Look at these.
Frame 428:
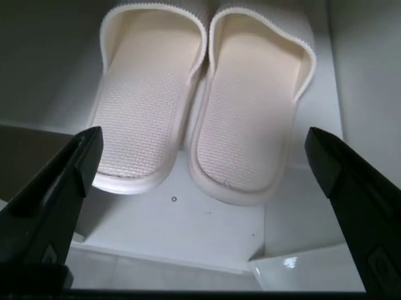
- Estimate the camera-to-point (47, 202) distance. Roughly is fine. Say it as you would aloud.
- seven centimetres
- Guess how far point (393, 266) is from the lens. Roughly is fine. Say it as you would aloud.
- eight centimetres
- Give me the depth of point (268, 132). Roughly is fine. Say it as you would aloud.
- eighteen centimetres
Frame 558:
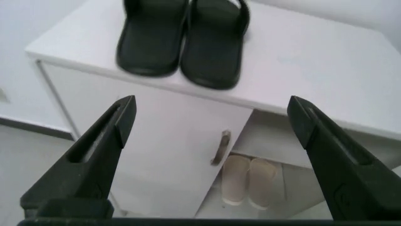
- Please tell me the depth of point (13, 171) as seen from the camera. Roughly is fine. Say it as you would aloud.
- eighty-six centimetres
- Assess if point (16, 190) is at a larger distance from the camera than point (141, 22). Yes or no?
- yes
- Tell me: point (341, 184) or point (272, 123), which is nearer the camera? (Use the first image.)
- point (341, 184)
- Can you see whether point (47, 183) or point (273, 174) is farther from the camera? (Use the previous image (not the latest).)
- point (273, 174)
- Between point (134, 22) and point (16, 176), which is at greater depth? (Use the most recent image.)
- point (16, 176)
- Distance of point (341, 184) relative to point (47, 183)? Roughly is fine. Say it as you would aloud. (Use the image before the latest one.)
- ten centimetres
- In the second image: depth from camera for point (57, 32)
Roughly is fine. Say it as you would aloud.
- twenty-eight centimetres
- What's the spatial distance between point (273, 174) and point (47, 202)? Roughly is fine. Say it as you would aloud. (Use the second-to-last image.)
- thirteen centimetres
